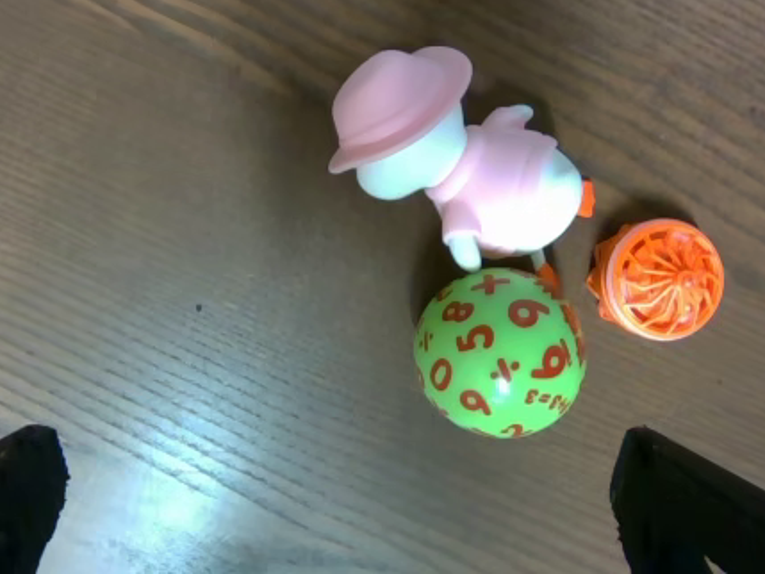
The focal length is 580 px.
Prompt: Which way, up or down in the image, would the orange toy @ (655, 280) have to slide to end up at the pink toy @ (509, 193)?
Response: up

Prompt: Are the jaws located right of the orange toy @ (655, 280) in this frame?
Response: no

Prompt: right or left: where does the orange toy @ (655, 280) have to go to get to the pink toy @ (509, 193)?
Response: left

